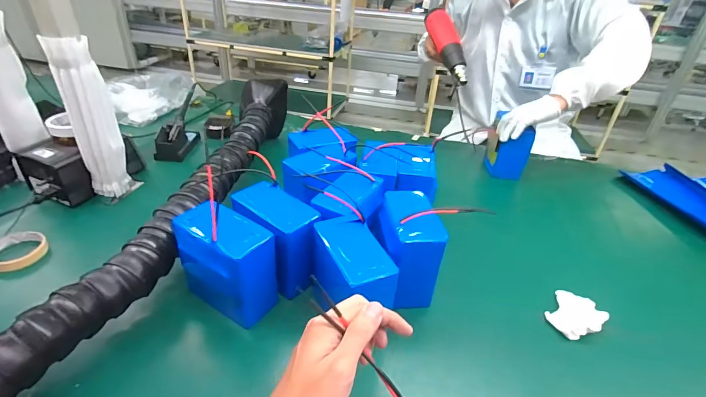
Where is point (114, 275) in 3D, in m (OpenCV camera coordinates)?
(-0.328, 0.105, 0.505)

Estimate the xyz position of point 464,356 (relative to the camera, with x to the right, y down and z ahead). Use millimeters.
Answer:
(173, 244, 568)

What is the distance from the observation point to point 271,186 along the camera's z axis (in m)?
0.614

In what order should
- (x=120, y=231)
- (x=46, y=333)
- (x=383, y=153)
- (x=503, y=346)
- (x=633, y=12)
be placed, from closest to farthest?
(x=46, y=333)
(x=503, y=346)
(x=383, y=153)
(x=120, y=231)
(x=633, y=12)

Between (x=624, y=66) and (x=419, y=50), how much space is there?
2.067 ft

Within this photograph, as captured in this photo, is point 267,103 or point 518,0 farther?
point 518,0

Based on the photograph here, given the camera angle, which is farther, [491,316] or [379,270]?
[491,316]

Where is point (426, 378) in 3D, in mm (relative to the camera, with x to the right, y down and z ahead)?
(104, 252, 517)

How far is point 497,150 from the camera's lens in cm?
99.7

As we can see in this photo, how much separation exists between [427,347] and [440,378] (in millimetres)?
55

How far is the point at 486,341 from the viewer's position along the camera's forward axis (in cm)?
58.8

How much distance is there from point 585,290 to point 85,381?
2.578 ft

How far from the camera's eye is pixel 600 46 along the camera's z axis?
0.897 metres

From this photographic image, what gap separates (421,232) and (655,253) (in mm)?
562

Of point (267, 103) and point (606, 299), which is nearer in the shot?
point (606, 299)

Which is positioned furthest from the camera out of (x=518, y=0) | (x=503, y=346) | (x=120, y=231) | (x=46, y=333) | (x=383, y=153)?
(x=518, y=0)

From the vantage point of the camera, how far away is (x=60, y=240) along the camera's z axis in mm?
723

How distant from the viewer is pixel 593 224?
833 mm

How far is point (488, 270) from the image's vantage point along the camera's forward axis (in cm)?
70.6

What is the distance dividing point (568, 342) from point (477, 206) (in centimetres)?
36.9

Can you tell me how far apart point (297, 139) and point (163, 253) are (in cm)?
36.3

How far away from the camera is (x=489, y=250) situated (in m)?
0.745

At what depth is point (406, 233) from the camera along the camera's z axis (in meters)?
0.553
